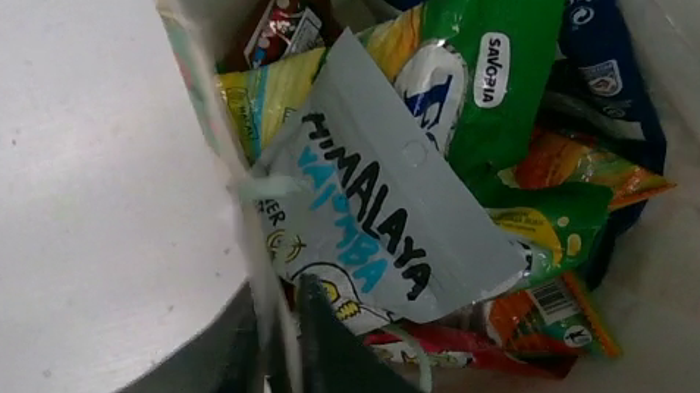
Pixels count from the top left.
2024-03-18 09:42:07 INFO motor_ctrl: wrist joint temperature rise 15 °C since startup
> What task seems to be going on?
The gripper seems to be putting packets into a bag or taking them out.
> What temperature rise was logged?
15 °C
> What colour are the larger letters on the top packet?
Some of the large letters are black and some are blue.
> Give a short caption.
Assorted packets in a pale bag
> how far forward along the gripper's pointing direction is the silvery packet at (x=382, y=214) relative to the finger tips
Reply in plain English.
33 millimeters along the approach axis.
